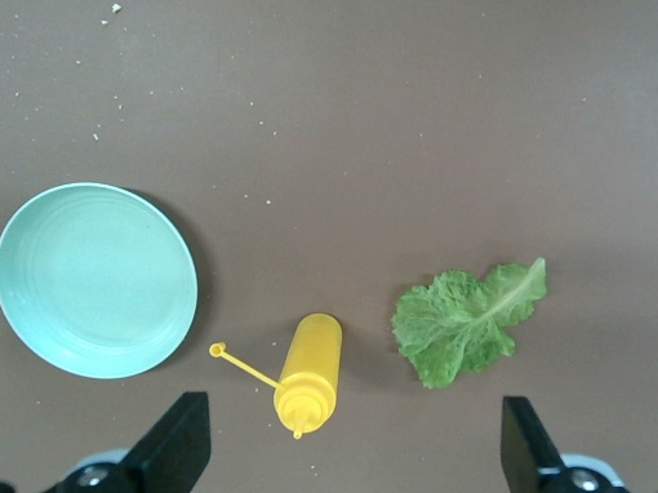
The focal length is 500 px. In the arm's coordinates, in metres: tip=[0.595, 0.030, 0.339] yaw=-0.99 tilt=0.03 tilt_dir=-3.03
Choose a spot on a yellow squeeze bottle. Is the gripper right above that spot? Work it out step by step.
Yellow squeeze bottle: pixel (305, 398)
Spot straight below the gripper: (382, 238)
Error right in the image ≈ -0.055 m
Error up in the image ≈ -0.094 m
Image right, in the arm's axes = (cos(yaw), sin(yaw)) = (cos(-0.99), sin(-0.99)) = (0.549, -0.836)
Image up, in the arm's axes = (-sin(yaw), cos(yaw)) = (0.836, 0.549)
Move = error right × image right + error up × image up = -0.055 × (0.549, -0.836) + (-0.094) × (0.836, 0.549) = (-0.109, -0.006) m
Target = tip + move = (0.595, 0.030) + (-0.109, -0.006) = (0.486, 0.024) m
Length of the move = √((-0.109)² + (-0.006)²) = 0.109 m
Lined up (within 0.02 m)? 0.109 ≥ 0.02, so no
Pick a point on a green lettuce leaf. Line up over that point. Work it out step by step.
Green lettuce leaf: pixel (450, 320)
Spot straight below the gripper: (382, 238)
Error right in the image ≈ 0.067 m
Error up in the image ≈ -0.081 m
Image right, in the arm's axes = (cos(yaw), sin(yaw)) = (cos(-0.99), sin(-0.99)) = (0.549, -0.836)
Image up, in the arm's axes = (-sin(yaw), cos(yaw)) = (0.836, 0.549)
Move = error right × image right + error up × image up = 0.067 × (0.549, -0.836) + (-0.081) × (0.836, 0.549) = (-0.031, -0.100) m
Target = tip + move = (0.595, 0.030) + (-0.031, -0.100) = (0.564, -0.070) m
Length of the move = √((-0.031)² + (-0.100)²) = 0.105 m
Lined up before the move (within 0.02 m)? 0.105 ≥ 0.02, so no
